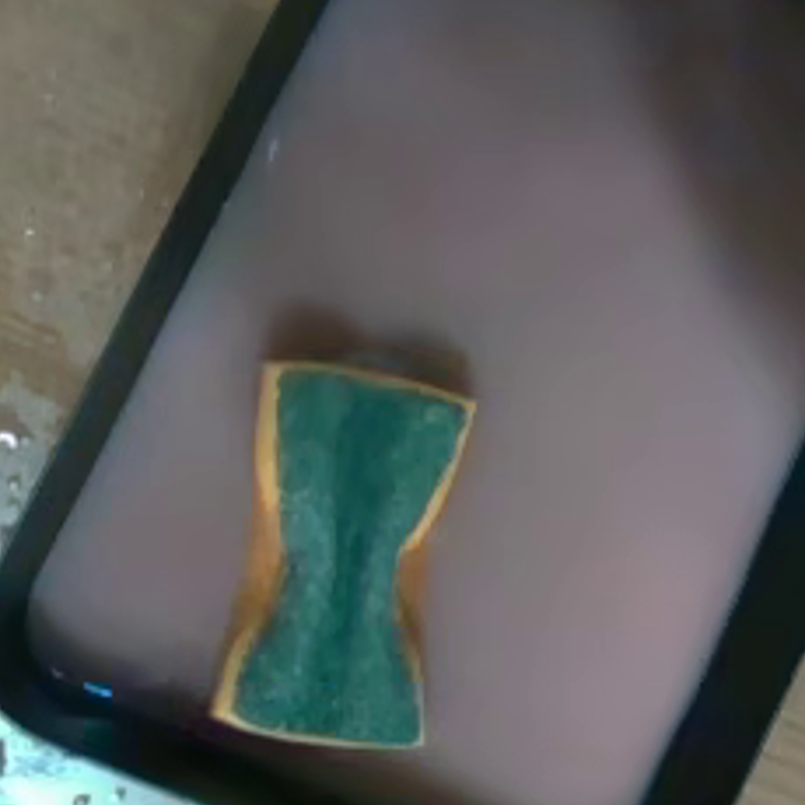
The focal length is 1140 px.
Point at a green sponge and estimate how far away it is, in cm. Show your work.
Location: (358, 442)
Edges: (315, 739), (371, 372)
Size in pixels = sqrt((371 - 315)^2 + (739 - 372)^2) = 371 px
Real size ≈ 9.1 cm
Distance = focal length * real size / size in pixels = 1140 * 9.1 / 371 = 28.0 cm
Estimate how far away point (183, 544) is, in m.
0.29
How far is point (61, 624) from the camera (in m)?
0.29
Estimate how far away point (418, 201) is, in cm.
30.2
